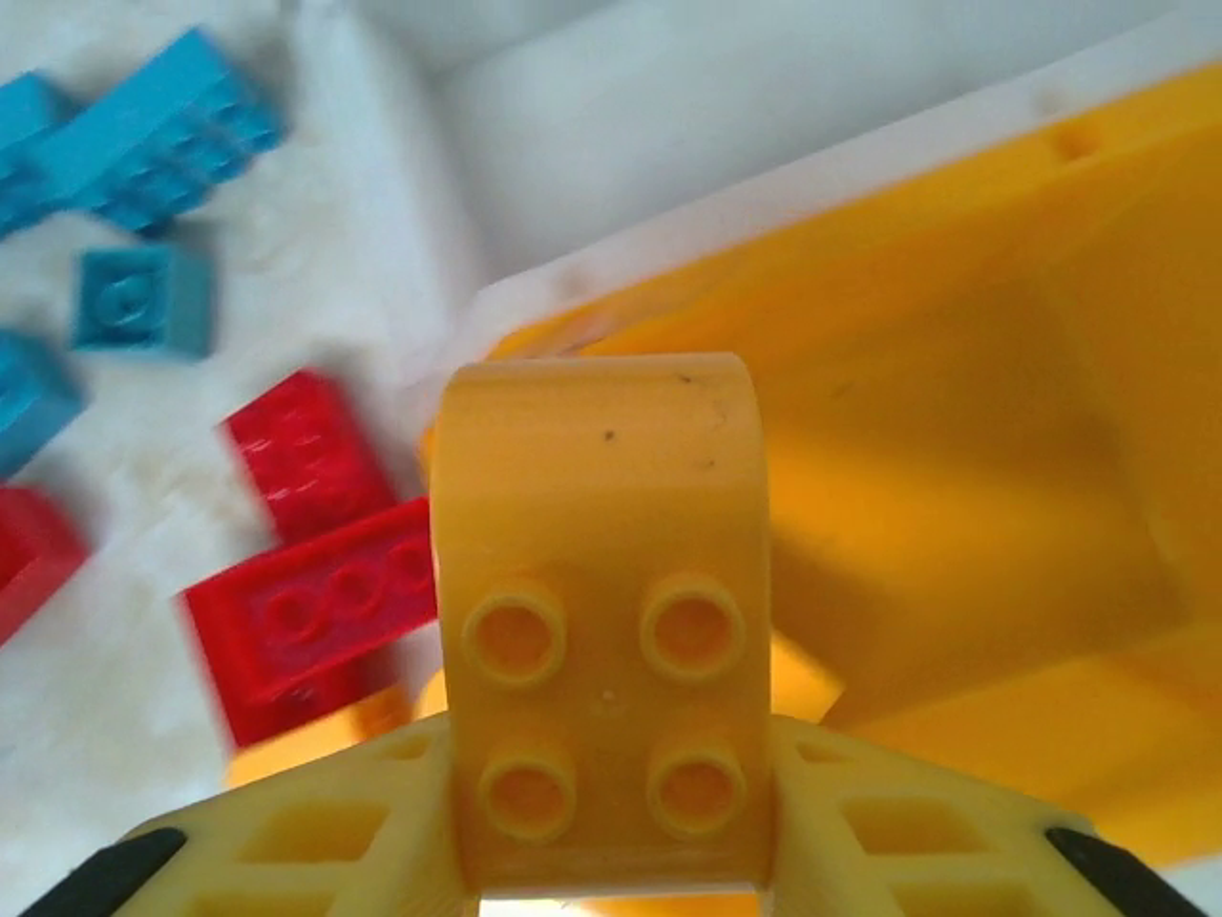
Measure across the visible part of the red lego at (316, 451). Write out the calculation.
Actual span: about 3.3 cm
Opposite edges: (255, 483), (359, 430)
Span in the image = sqrt((359 - 255)^2 + (483 - 430)^2) = 117 px
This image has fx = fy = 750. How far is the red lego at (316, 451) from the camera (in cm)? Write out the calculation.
Distance = focal length * actual span / span in the image = 750 * 3.3 / 117 = 21.2 cm
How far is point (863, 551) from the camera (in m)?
0.200
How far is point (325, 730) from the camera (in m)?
0.191
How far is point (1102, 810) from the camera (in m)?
0.133
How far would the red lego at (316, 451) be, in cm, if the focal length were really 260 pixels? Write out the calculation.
Distance = focal length * actual span / span in the image = 260 * 3.3 / 117 = 7.3 cm
